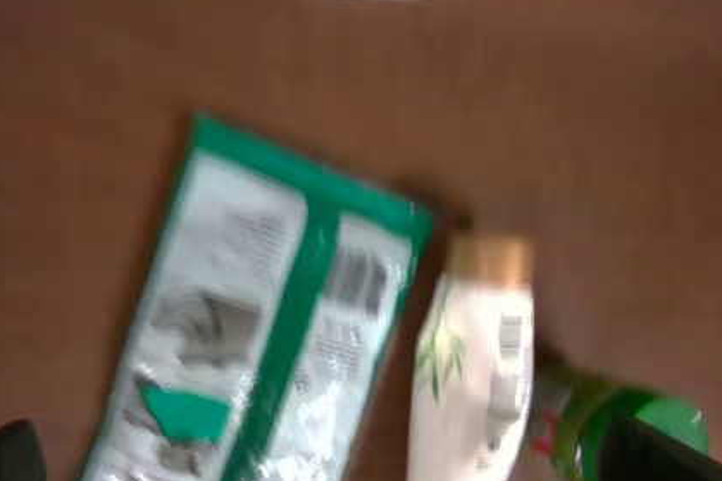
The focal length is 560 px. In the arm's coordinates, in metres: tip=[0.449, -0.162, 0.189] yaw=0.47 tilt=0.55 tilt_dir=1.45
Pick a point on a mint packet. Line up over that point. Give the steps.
Mint packet: pixel (290, 243)
Where the gripper would land: (197, 318)
Offset right in the picture: about 0.047 m
Offset up in the picture: about 0.037 m
Picture right, in the arm's axes = (cos(yaw), sin(yaw)) = (cos(0.47), sin(0.47)) = (0.892, 0.453)
Picture up, in the arm's axes = (-sin(yaw), cos(yaw)) = (-0.453, 0.892)
Move = offset right * picture right + offset up * picture up = 0.047 * (0.892, 0.453) + 0.037 * (-0.453, 0.892) = (0.025, 0.054) m
Goal = tip + move = (0.449, -0.162) + (0.025, 0.054) = (0.474, -0.108) m
Distance to move = sqrt(0.025^2 + 0.054^2) = 0.060 m
Lined up before the move (within 0.02 m)? 0.060 >= 0.02, so no
